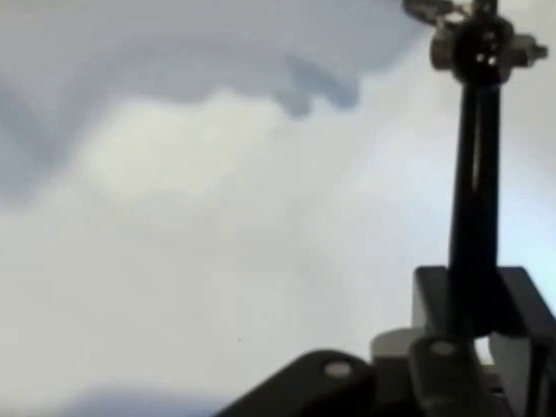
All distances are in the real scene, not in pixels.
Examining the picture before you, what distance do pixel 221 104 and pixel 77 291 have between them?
8.6 cm

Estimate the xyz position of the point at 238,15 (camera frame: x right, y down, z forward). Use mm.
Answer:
(-13, -64, 249)

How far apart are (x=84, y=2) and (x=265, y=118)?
70mm

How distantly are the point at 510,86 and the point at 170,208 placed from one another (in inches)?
5.53

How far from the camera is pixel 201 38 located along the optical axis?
0.815ft

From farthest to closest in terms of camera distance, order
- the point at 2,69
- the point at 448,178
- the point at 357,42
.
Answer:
the point at 448,178, the point at 357,42, the point at 2,69

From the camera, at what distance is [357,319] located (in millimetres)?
317

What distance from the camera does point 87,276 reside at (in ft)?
0.896

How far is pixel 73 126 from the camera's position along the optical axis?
249 millimetres

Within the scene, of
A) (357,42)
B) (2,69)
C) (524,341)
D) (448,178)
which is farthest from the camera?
(448,178)

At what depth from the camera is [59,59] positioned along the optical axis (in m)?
0.239

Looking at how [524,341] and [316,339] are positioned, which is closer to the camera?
[524,341]

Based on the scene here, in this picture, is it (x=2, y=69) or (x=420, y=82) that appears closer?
(x=2, y=69)

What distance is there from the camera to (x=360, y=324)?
0.319 metres

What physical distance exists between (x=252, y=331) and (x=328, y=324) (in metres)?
0.033

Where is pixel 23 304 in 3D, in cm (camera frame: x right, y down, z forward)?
(-9.0, 3.5, 27.2)

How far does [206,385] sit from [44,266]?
86 mm

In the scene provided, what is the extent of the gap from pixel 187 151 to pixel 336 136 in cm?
5.6

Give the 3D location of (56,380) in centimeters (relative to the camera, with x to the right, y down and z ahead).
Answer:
(-8.5, 6.6, 29.0)

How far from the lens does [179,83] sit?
0.828 feet

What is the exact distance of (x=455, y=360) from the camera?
12.1 centimetres

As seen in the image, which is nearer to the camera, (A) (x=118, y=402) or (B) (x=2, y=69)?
(B) (x=2, y=69)

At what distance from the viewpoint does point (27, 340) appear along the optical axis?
279mm
